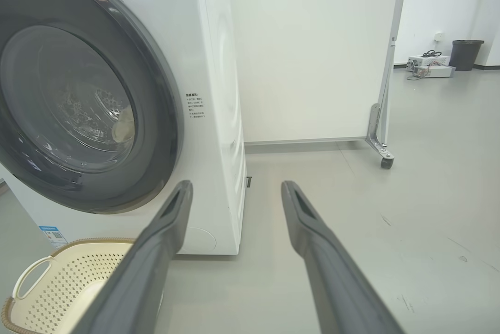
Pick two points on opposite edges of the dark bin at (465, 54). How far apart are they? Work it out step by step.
Real size: about 27.5 cm
Edge pixels: (463, 70), (468, 40)
Size in the image = sqrt((468 - 463)^2 + (70 - 40)^2) = 30 px
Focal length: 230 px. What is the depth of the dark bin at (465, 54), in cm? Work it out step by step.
Distance = focal length * real size / size in the image = 230 * 27.5 / 30 = 210.8 cm
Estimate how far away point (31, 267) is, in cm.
48.4
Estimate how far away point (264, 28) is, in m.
0.861
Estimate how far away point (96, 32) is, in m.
0.343
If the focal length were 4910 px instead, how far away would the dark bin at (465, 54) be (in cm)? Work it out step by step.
Distance = focal length * real size / size in the image = 4910 * 27.5 / 30 = 4500.8 cm
